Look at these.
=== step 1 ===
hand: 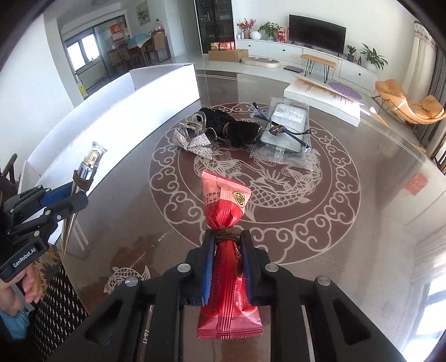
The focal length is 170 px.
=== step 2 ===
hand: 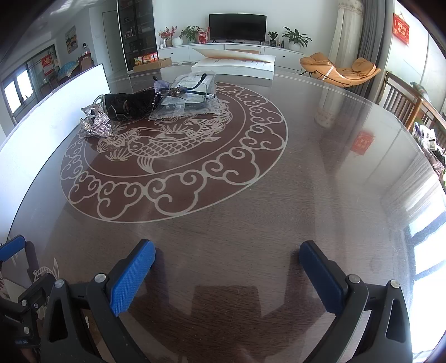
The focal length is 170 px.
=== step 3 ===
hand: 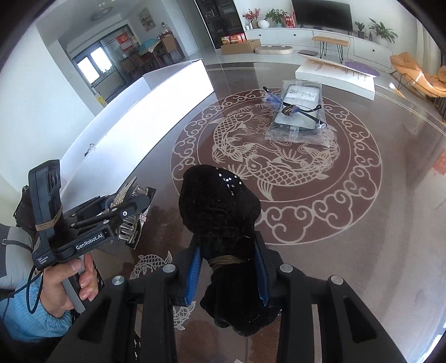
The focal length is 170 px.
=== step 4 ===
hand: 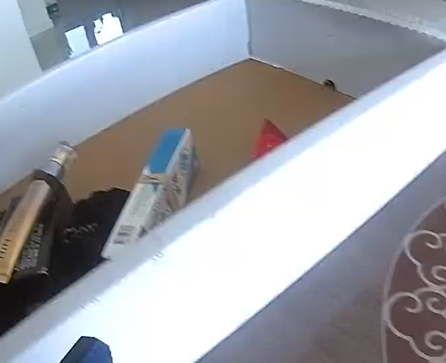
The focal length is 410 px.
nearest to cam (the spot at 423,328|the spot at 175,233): the spot at 175,233
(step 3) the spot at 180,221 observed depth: 22.9 cm
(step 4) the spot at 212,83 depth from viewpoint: 49.4 cm
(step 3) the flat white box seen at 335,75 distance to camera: 28.2 cm
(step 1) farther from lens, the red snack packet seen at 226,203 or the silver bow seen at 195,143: the silver bow
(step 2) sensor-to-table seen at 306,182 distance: 14.9 cm
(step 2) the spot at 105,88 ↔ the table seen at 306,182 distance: 46.4 cm
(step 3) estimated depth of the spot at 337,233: 15.9 cm
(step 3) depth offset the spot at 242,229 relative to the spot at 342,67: -19.8 cm
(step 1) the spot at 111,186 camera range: 25.9 cm
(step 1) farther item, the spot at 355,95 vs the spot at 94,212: the spot at 355,95
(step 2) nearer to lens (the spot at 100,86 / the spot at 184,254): the spot at 184,254
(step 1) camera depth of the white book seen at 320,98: 33.7 cm
